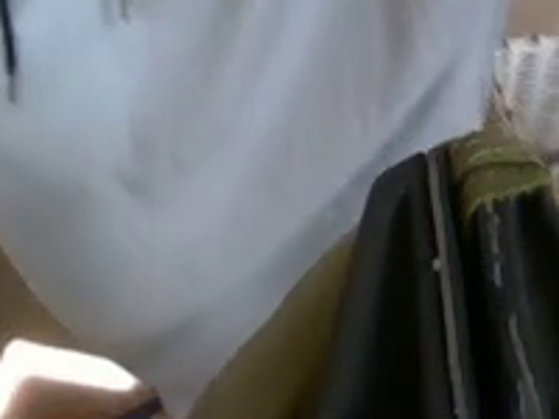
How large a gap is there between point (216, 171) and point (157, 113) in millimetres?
46

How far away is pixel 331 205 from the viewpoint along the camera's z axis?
1.653 ft

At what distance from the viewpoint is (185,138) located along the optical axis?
1.652ft

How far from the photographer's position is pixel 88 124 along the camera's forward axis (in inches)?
19.81

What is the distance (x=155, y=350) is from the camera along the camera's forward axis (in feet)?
2.097

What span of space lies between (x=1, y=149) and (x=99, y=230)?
0.257 feet

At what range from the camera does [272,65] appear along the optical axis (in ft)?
1.475

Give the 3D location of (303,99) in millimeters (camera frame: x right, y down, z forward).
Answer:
(13, -56, 458)

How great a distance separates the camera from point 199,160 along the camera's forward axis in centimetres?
51.1

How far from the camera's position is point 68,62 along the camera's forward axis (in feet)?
1.533

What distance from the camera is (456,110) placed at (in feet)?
1.489

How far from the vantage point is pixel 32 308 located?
37.42 inches

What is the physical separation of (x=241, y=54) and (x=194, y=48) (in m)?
0.024

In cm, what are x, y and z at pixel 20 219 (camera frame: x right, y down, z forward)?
(-14.8, 0.6, 54.6)

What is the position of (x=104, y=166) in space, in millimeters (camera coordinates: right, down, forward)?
(-97, -25, 529)
